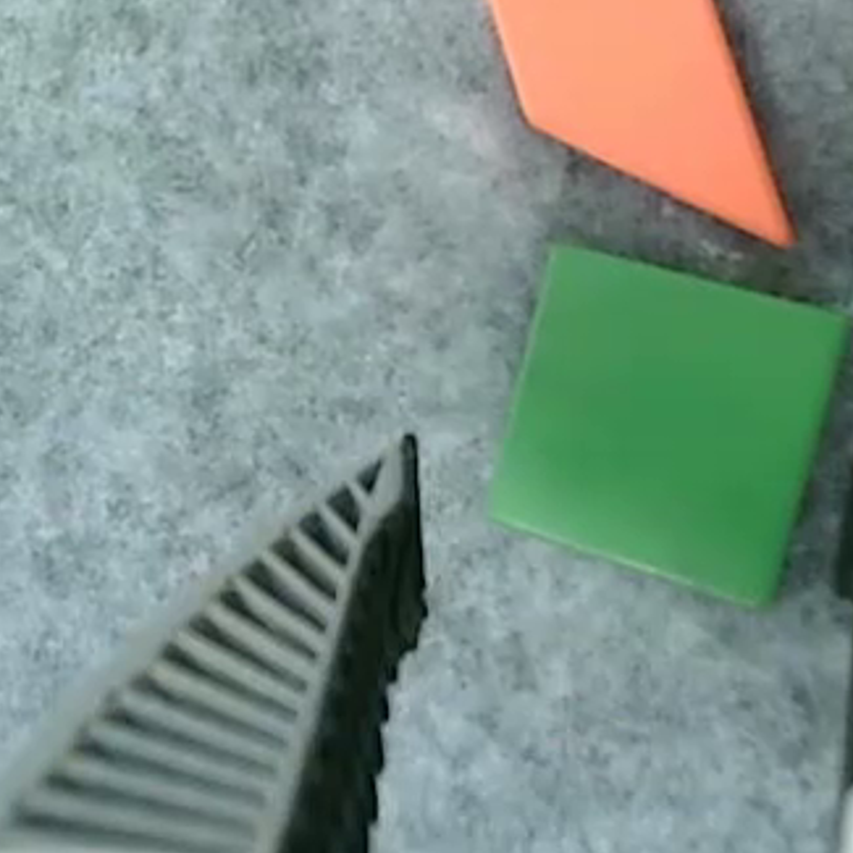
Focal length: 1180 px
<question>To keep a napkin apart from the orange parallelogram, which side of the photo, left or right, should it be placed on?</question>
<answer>left</answer>
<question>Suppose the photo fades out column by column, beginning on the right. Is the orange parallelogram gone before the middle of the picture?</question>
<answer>yes</answer>
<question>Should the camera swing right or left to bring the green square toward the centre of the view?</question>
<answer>right</answer>
